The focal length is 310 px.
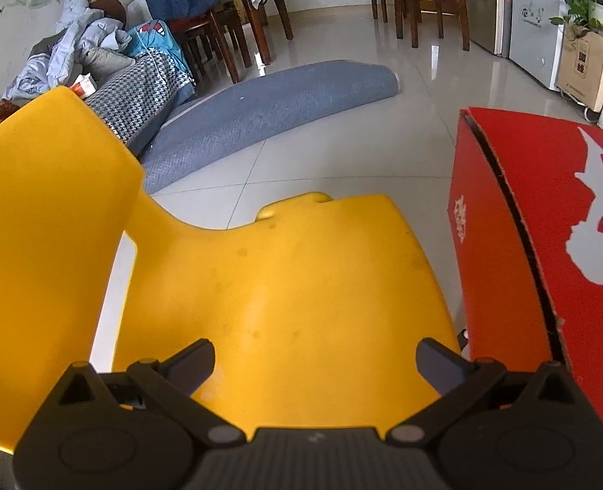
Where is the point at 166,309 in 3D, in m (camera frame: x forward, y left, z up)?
(0.294, 0.140, -0.064)

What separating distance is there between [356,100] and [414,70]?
0.581m

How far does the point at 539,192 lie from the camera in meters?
0.145

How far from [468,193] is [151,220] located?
0.303 meters

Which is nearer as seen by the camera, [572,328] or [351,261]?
[572,328]

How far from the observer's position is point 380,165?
0.799m

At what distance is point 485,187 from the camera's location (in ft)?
0.604

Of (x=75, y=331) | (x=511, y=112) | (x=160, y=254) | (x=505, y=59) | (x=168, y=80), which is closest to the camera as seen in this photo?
(x=75, y=331)

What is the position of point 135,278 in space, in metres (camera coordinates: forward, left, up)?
(0.287, 0.172, -0.031)

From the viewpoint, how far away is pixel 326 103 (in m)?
0.977

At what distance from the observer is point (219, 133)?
3.006 feet

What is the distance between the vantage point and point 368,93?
1.011 m

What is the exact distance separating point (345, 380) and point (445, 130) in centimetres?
91.8

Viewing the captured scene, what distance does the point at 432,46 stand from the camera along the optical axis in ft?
5.225

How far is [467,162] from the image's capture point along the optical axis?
22.5cm

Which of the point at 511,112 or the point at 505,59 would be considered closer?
the point at 511,112

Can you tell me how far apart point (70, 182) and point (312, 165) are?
70.3cm
